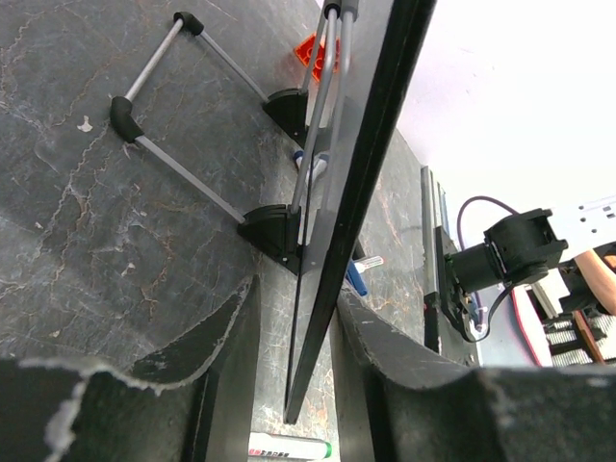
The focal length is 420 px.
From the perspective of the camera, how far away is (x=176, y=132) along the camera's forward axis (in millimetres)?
262

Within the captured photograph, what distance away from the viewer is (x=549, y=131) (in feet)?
2.558

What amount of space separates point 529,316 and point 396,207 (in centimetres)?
68.8

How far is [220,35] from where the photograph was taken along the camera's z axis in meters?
0.367

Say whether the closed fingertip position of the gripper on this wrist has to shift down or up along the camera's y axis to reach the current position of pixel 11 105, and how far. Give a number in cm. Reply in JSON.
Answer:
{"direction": "up", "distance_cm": 7.4}

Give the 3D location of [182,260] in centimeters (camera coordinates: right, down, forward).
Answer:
(-6.8, 1.6, 22.2)

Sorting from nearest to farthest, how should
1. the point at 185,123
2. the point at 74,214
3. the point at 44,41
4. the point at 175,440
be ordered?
1. the point at 175,440
2. the point at 74,214
3. the point at 44,41
4. the point at 185,123

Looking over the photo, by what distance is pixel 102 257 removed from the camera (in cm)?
18.5

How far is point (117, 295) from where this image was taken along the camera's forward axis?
184mm

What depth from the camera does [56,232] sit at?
0.173m

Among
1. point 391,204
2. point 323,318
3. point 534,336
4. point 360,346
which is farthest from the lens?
point 534,336

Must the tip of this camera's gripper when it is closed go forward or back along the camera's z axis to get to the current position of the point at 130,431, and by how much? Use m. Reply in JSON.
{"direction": "back", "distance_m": 0.102}

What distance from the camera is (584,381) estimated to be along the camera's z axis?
34 mm

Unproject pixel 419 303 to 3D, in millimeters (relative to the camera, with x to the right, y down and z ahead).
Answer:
(129, 85, 486)

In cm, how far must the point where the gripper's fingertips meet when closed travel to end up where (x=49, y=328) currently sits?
9.5

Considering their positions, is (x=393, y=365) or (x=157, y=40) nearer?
(x=393, y=365)

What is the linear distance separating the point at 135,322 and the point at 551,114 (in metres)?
0.814

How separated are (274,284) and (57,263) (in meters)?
0.139

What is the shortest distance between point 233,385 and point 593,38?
2.735 ft

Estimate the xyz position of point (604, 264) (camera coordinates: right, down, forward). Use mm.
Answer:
(939, 105, 1324)

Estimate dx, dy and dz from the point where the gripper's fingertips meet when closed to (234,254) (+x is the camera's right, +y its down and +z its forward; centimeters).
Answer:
(-4.1, -0.4, 11.0)

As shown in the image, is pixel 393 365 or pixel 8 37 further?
pixel 8 37

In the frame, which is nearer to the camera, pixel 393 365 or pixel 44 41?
pixel 393 365

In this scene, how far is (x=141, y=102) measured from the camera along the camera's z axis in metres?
0.248

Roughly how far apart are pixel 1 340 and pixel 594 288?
1492 millimetres

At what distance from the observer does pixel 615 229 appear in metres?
0.511

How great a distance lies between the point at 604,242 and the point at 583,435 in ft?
1.937
